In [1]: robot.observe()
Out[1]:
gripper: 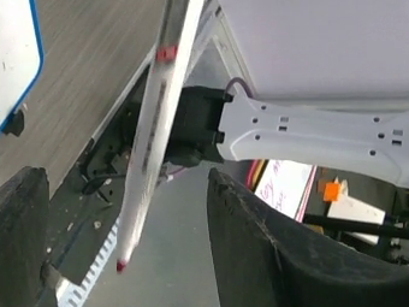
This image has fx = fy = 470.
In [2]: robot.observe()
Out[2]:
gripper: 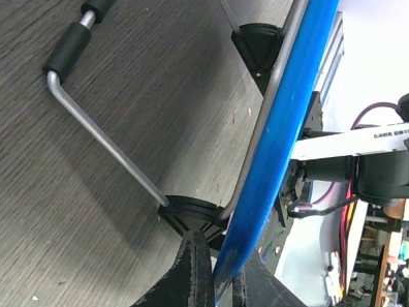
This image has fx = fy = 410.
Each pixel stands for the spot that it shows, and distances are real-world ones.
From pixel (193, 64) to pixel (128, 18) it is 71 mm.
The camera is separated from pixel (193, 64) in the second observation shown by 289 mm.
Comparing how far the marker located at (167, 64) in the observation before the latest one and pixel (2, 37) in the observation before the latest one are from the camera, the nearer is the marker located at (167, 64) in the observation before the latest one.
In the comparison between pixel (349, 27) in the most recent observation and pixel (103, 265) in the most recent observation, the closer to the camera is pixel (103, 265) in the most recent observation.
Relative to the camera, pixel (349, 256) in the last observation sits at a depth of 839 mm.
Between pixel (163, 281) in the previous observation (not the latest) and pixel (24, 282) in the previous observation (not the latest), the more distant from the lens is pixel (163, 281) in the previous observation (not the latest).
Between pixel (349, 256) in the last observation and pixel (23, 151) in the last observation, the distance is 801 mm.
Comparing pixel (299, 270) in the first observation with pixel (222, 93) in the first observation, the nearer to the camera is pixel (299, 270) in the first observation.
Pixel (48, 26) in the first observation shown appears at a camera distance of 494 mm.
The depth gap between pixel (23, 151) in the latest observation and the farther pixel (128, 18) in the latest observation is 53 mm.
